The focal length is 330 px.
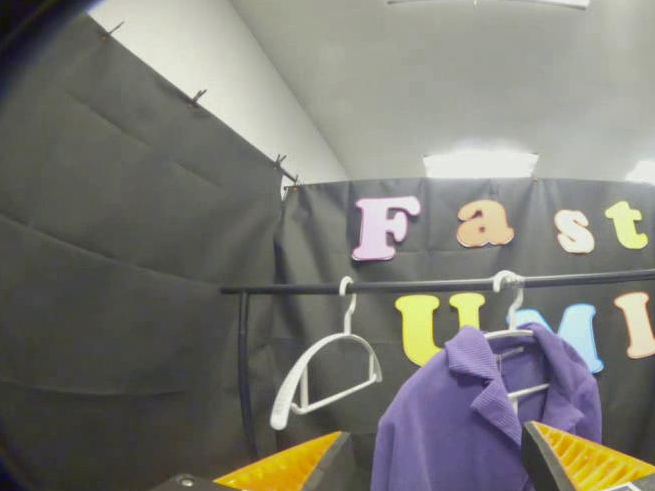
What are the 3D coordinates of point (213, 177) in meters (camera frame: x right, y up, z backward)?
(-0.460, 0.298, -1.181)

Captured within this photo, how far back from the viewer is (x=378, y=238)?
4.345ft

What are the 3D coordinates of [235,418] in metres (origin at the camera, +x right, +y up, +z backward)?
(-0.379, -0.665, -0.961)

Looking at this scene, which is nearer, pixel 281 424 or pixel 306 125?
pixel 281 424

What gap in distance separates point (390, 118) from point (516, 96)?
108.6 centimetres

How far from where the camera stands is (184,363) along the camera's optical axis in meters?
0.90

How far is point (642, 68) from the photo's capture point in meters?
1.08

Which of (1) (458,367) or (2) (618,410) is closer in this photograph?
(1) (458,367)

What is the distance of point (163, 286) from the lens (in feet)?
3.00

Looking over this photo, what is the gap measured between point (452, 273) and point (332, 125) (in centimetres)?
214.2

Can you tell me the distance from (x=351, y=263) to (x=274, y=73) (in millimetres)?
1715

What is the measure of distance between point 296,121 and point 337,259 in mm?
1578

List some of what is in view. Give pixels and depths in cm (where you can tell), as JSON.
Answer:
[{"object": "white plastic hanger", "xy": [512, 330]}, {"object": "purple ribbed jacket", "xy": [460, 485], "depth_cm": 24.2}, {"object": "black metal garment rail", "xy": [475, 283], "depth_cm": 42.3}, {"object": "empty white hanger", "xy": [325, 370]}]

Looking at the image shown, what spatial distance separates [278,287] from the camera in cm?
59.9

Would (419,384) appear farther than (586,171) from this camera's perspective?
No

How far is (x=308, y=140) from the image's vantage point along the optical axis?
255.2 cm

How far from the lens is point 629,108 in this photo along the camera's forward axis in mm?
1517

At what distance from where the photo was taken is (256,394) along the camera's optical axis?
104.2 cm
